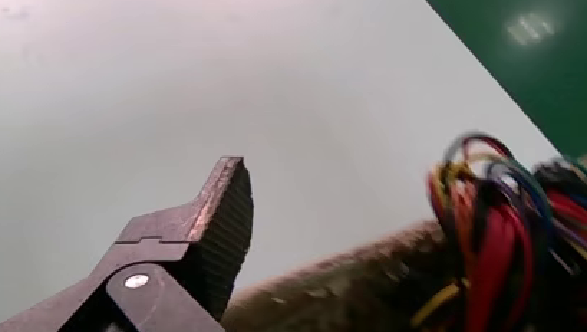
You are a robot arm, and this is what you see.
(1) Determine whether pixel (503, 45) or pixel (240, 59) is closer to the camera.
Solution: pixel (240, 59)
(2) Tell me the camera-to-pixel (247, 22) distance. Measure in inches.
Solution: 27.7 inches
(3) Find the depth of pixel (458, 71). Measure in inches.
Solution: 24.6 inches
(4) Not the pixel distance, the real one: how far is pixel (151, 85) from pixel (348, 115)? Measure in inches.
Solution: 7.9 inches
